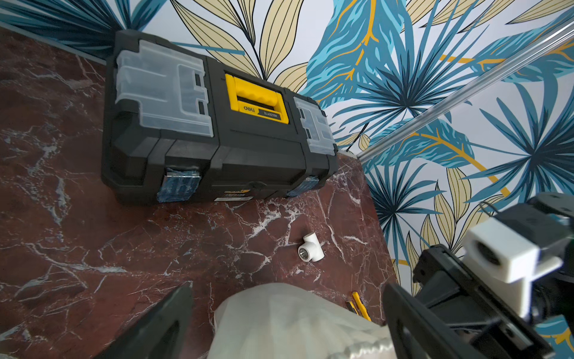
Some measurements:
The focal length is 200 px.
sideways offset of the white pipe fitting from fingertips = Right 2 inches
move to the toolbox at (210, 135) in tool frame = Left 4 inches, up 1 inch and forward 8 inches
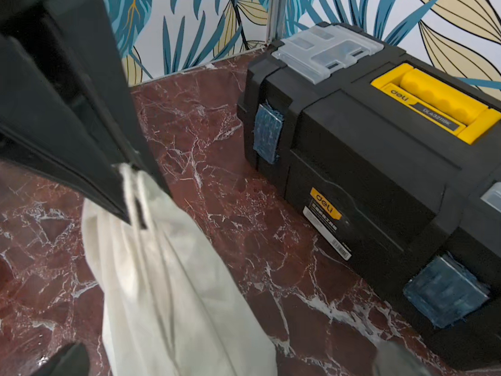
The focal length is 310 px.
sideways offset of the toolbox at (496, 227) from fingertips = Right 8 inches
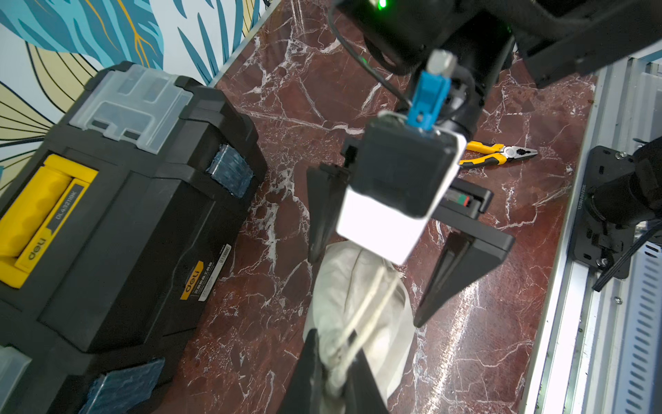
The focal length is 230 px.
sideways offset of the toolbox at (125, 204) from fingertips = Left 8 inches
